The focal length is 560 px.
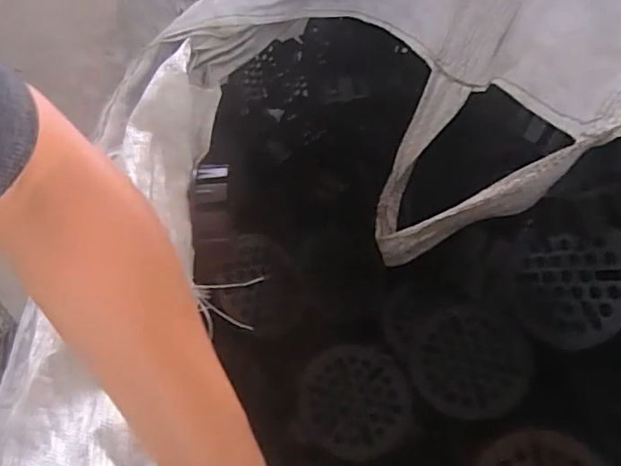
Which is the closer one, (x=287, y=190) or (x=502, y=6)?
(x=502, y=6)

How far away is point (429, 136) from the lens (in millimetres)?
785

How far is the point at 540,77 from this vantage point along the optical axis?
2.077ft

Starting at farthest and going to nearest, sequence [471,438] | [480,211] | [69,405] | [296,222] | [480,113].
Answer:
1. [296,222]
2. [480,113]
3. [471,438]
4. [480,211]
5. [69,405]

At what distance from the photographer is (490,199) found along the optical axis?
57.4 cm

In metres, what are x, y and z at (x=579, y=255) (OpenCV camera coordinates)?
(0.259, 0.016, 0.591)

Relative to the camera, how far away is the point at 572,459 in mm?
597

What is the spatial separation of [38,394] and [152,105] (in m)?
0.361

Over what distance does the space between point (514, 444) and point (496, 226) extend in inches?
9.60

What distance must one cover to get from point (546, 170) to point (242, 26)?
47.4cm

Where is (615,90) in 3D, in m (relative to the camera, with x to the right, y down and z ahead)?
(0.277, -0.136, 0.542)

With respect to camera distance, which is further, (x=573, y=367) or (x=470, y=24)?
(x=470, y=24)

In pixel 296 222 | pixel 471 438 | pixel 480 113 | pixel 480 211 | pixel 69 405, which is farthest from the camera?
pixel 296 222

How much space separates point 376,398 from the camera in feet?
2.382

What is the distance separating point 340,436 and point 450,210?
0.302 metres

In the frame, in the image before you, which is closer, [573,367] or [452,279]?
[573,367]

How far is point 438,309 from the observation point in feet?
2.450

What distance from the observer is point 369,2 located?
2.596ft

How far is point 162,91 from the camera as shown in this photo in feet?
2.131

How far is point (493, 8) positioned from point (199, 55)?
0.394 meters

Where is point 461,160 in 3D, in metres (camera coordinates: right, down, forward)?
(0.194, -0.101, 0.760)

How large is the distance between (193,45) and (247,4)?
0.101 m

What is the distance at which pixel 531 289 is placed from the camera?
632 mm
